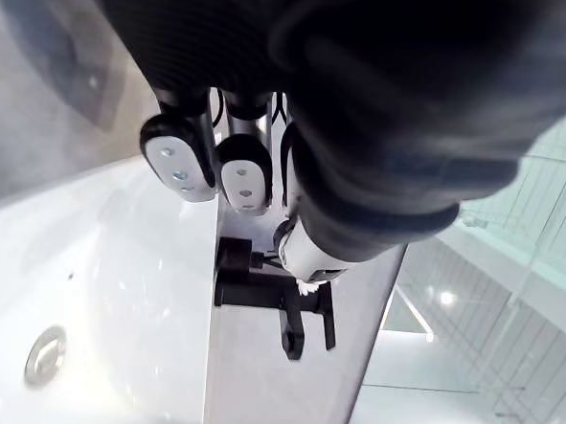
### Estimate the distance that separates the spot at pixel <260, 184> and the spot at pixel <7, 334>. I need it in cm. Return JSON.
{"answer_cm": 18.9}

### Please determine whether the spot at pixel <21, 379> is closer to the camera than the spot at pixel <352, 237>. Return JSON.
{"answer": false}

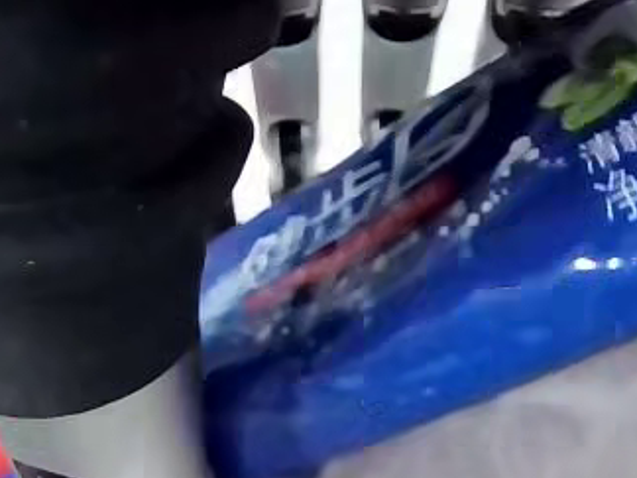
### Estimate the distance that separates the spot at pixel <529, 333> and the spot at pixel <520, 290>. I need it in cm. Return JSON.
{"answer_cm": 0.7}

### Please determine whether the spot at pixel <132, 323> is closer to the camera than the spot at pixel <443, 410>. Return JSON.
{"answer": true}

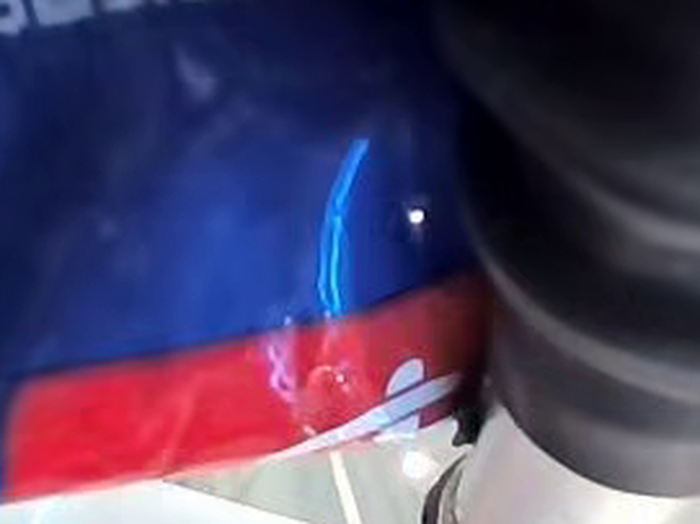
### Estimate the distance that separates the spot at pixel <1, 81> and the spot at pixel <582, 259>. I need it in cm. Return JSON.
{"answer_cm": 7.1}

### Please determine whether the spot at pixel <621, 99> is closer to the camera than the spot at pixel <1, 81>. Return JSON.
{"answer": true}

